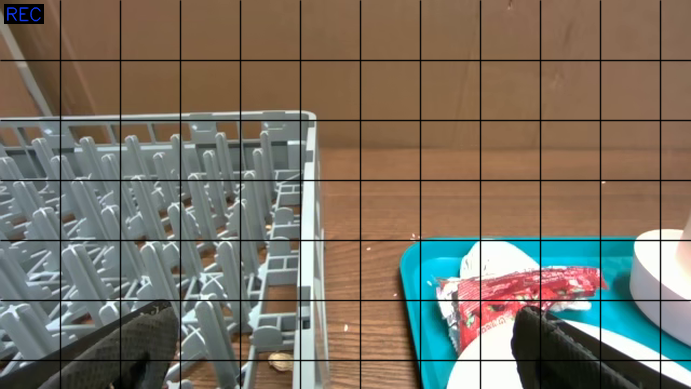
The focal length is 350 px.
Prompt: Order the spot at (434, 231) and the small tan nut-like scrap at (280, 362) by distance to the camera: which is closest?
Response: the small tan nut-like scrap at (280, 362)

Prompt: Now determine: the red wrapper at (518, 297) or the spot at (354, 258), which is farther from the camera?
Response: the spot at (354, 258)

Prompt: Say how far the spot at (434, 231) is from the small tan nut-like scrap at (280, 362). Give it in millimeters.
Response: 232 millimetres

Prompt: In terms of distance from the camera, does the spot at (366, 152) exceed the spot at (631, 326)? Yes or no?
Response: yes

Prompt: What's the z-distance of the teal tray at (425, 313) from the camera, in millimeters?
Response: 302 millimetres

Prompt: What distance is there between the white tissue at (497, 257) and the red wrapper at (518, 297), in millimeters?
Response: 46 millimetres

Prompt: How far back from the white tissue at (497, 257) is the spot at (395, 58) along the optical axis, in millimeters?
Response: 227 millimetres

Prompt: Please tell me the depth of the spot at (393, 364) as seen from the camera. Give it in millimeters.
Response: 265 millimetres

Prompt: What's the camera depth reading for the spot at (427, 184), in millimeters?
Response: 506 millimetres

